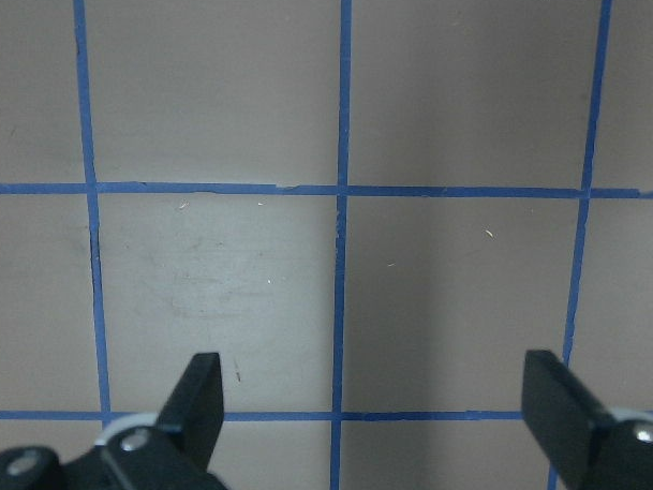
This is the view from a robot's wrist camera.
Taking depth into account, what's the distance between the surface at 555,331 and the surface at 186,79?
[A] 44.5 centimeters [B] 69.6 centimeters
A
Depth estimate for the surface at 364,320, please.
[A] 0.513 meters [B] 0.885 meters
A
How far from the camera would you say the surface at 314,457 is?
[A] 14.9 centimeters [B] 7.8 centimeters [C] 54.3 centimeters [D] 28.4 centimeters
C
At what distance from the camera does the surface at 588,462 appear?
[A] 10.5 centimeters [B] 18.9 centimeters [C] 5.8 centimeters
A
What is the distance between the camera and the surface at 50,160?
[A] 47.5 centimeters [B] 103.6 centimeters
A
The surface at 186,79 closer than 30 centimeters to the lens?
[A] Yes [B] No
B
